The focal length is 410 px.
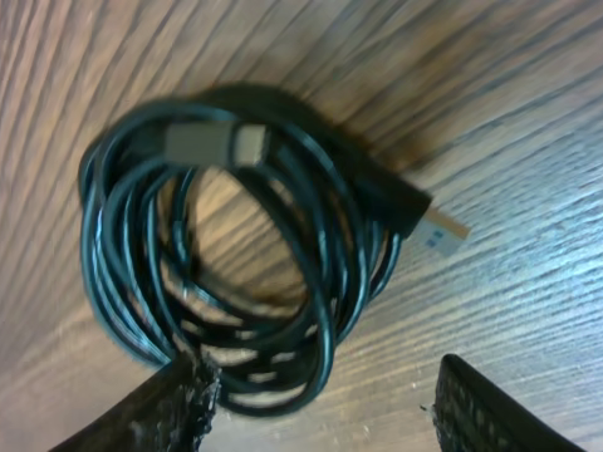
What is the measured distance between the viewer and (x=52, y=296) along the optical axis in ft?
0.734

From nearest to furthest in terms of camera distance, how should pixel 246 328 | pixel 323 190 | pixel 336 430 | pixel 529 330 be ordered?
1. pixel 323 190
2. pixel 529 330
3. pixel 246 328
4. pixel 336 430

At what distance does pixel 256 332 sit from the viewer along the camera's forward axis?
0.158 meters

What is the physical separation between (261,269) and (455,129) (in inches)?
3.55

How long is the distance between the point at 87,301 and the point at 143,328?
0.262ft

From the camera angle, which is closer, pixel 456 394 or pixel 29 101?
pixel 456 394

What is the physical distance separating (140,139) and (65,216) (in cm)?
9.7

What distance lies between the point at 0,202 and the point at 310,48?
0.169 meters

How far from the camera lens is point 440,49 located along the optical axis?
0.106m

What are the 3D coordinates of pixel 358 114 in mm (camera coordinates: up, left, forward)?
(33, -17, 122)

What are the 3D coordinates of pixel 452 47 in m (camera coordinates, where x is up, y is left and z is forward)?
(0.047, -0.040, 0.105)

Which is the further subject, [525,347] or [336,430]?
[336,430]

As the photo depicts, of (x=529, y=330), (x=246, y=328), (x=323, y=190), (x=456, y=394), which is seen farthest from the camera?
(x=246, y=328)

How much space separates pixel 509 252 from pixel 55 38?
16.9 cm

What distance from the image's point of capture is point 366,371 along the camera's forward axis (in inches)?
6.89

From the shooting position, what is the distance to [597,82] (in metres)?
0.097

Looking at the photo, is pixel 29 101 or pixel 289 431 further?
pixel 289 431

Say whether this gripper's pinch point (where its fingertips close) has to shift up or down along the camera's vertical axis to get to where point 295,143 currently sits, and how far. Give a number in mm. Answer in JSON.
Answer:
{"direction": "up", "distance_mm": 55}

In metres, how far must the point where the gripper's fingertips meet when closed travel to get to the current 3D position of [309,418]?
0.127

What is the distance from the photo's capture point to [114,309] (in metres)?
0.153

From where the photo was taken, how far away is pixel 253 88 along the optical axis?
0.415ft

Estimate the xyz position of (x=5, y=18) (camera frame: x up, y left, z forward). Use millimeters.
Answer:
(72, 102, 147)

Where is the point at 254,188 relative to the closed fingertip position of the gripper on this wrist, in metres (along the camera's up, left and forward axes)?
(0.045, 0.019, 0.020)

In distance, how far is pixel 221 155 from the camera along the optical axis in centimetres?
9.5

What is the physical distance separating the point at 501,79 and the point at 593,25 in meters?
0.023

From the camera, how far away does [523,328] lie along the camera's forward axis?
0.139 meters

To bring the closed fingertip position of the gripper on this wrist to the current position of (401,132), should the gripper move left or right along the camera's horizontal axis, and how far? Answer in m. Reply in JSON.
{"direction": "right", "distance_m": 0.024}
